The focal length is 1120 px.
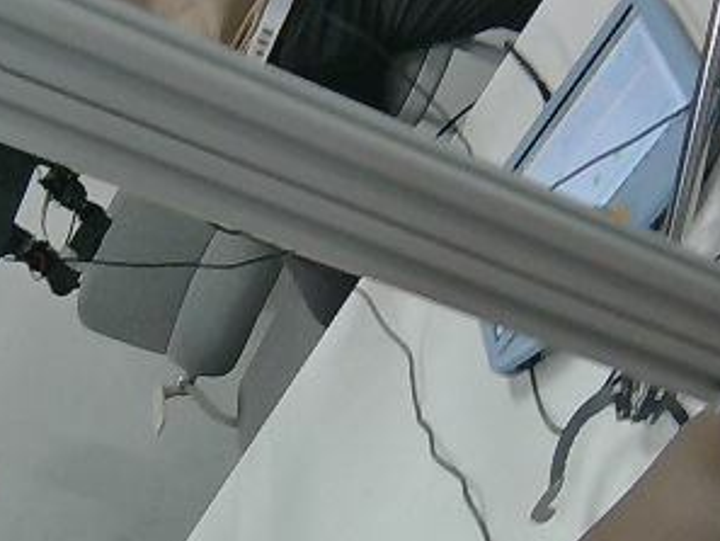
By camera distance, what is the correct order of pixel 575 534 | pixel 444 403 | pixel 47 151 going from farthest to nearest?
1. pixel 444 403
2. pixel 575 534
3. pixel 47 151

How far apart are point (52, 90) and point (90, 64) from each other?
0.74 inches

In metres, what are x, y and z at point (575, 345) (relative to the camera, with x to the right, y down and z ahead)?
(0.103, 0.036, 0.537)

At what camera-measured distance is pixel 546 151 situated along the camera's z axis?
3.382ft

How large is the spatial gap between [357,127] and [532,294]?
0.119m

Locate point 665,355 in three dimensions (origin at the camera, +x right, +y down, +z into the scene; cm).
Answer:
(14.8, 4.2, 54.8)

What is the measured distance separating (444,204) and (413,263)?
0.032 meters

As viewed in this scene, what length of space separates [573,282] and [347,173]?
0.120 meters

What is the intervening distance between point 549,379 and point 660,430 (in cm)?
16.9

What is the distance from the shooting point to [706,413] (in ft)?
2.013

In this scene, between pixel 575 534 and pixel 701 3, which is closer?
pixel 575 534

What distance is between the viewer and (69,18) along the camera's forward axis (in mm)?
417

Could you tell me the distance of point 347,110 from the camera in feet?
1.518

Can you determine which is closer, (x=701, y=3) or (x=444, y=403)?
(x=701, y=3)

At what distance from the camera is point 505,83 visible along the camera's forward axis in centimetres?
121.6

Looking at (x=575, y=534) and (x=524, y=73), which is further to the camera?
(x=524, y=73)

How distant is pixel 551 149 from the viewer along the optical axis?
1.028 metres

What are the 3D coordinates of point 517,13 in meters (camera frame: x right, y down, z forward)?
(0.194, -0.315, 1.430)

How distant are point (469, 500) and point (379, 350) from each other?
1.072ft

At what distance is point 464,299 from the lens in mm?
514

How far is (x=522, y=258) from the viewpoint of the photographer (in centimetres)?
50.3

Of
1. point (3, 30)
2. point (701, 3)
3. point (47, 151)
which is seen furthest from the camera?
point (701, 3)

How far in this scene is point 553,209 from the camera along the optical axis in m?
0.497
